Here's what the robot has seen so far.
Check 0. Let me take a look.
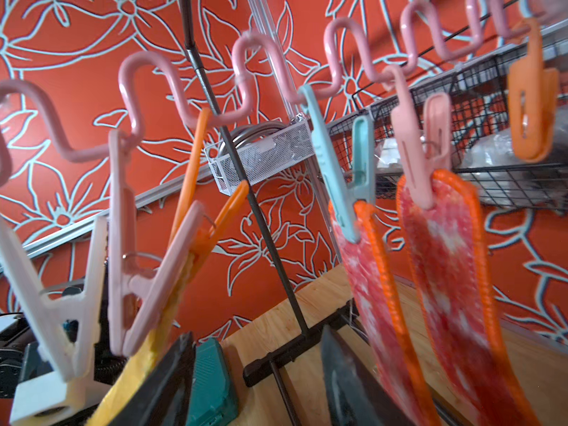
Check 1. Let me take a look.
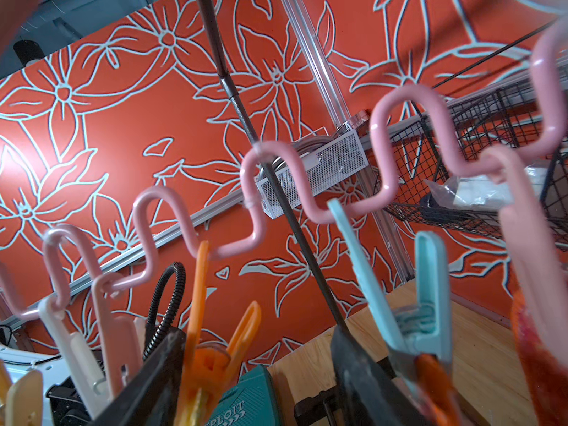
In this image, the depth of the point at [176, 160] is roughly 60.9 cm.
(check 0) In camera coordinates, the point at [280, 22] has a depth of 63.9 cm.
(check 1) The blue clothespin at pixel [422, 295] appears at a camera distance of 10.1 cm.
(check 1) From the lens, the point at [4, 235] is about 53.2 cm away.
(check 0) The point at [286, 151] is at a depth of 59.3 cm.
